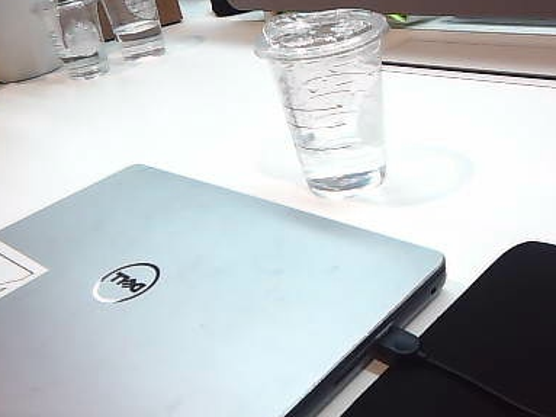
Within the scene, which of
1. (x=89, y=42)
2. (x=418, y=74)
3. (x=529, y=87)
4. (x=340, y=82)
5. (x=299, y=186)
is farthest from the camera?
(x=89, y=42)

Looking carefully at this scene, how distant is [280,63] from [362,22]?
0.208 feet

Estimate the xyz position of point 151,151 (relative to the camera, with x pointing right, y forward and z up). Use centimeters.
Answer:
(-12.4, 66.5, 5.6)

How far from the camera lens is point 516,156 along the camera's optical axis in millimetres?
496

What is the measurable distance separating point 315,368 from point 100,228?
23.6cm

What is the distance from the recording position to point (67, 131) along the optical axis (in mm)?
771

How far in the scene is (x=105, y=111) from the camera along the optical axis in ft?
2.676

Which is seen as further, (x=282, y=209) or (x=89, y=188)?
(x=89, y=188)

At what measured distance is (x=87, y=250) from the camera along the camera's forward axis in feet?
1.519

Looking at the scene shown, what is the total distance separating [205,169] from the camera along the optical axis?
1.961 ft

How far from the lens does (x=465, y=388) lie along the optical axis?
295mm

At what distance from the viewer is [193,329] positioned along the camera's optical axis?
0.358m

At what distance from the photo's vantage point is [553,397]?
0.917ft

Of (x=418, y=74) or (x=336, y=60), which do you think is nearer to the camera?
(x=336, y=60)

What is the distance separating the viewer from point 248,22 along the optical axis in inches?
42.89

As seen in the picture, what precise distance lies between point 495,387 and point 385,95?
0.426m

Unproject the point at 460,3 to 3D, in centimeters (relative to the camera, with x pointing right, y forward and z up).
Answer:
(22.5, 79.4, 25.3)

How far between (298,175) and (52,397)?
274 mm

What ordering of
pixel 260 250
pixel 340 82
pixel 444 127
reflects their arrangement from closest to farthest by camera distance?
pixel 260 250, pixel 340 82, pixel 444 127

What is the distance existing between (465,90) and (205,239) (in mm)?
332

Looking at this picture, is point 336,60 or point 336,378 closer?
point 336,378

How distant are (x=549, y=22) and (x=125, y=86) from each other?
542 mm

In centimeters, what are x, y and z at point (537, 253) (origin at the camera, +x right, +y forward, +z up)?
(15.1, 37.3, -2.6)
